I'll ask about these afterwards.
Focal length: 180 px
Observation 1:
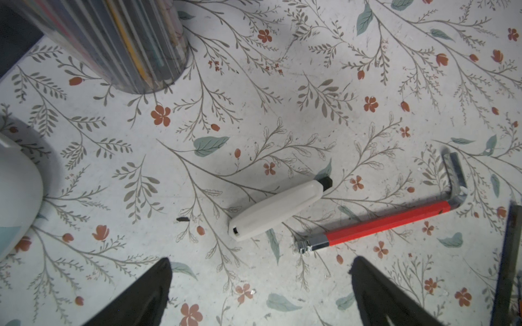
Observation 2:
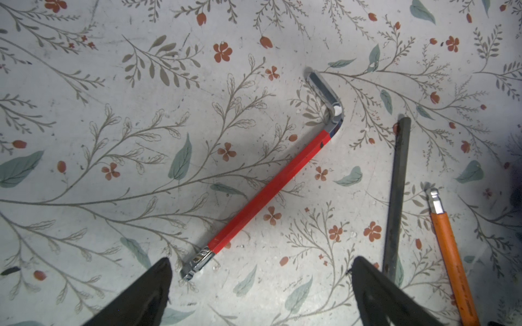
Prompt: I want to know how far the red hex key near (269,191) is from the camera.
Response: 0.145 metres

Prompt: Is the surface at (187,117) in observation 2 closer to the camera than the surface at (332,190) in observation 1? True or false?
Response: true

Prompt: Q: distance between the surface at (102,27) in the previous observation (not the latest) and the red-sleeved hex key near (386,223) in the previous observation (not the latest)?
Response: 0.251 metres

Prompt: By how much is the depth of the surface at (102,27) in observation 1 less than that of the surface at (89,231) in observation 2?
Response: 0.026 metres

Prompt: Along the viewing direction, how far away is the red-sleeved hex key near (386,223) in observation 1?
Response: 0.167 metres

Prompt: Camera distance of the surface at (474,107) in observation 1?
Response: 0.204 metres

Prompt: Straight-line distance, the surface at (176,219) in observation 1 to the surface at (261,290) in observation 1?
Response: 0.095 metres

